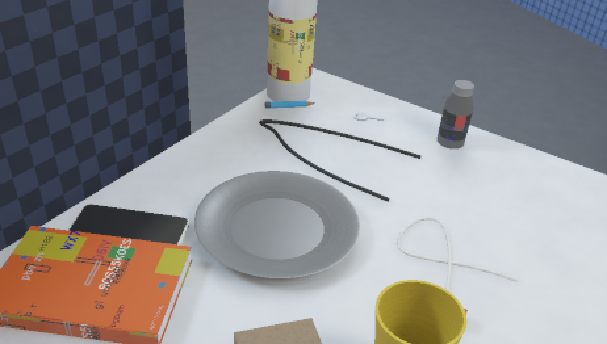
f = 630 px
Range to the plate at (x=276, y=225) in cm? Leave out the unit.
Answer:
81.6
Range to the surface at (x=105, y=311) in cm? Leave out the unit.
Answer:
65.8
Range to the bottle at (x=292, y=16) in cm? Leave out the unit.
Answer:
98.6
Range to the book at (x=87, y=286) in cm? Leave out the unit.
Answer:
68.5
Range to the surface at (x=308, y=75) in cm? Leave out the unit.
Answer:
106.3
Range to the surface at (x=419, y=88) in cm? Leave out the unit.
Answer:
265.5
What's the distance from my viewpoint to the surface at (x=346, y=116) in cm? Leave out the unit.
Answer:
105.8
